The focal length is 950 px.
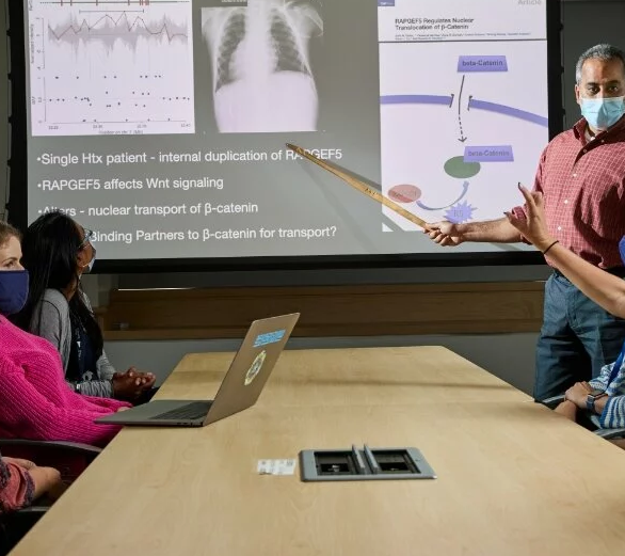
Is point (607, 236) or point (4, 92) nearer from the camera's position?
point (607, 236)

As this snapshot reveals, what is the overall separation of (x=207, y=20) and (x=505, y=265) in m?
2.01

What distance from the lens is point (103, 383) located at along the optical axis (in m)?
3.30

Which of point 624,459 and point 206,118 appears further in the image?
point 206,118

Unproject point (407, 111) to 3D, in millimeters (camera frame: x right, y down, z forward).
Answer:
(488, -850, 4834)

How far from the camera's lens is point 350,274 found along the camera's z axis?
17.1ft

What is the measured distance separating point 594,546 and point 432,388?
1444 mm

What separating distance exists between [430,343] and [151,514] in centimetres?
367

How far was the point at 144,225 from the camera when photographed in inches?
189

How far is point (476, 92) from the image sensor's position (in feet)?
15.8

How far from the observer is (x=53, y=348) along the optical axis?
2909 mm

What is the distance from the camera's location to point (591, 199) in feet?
12.1

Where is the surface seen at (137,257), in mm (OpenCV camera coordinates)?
(-882, -102, 4788)

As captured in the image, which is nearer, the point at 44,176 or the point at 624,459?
the point at 624,459

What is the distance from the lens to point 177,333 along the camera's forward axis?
197 inches

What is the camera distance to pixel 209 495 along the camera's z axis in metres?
1.63

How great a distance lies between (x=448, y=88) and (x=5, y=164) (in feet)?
8.04

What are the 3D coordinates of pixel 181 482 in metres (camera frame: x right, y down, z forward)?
(-0.24, 0.37, 1.72)

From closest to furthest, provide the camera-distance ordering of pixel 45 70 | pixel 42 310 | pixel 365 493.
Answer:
pixel 365 493 < pixel 42 310 < pixel 45 70

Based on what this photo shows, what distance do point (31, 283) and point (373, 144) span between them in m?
2.12

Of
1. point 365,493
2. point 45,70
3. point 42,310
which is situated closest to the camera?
point 365,493

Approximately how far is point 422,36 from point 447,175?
715mm

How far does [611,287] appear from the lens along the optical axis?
79.7 inches
